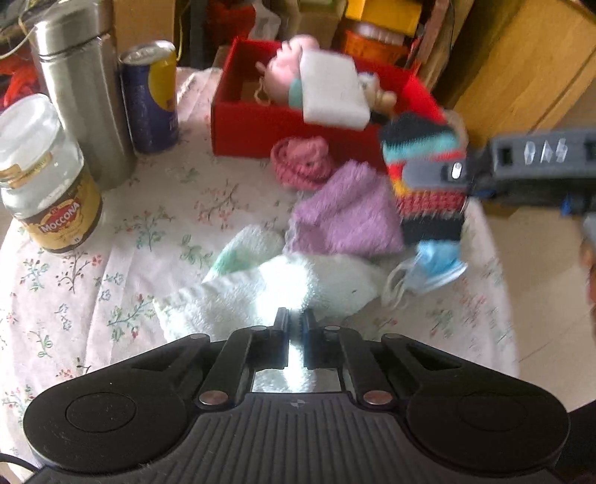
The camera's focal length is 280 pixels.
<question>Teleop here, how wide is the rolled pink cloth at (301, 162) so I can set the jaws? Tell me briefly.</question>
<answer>Maybe 5.3 cm.</answer>
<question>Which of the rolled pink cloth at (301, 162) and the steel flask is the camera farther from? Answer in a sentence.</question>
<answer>The rolled pink cloth is further.</answer>
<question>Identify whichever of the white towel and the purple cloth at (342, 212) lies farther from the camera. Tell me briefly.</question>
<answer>The purple cloth.</answer>
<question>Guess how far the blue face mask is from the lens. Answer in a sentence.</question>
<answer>I'd estimate 24.8 cm.</answer>
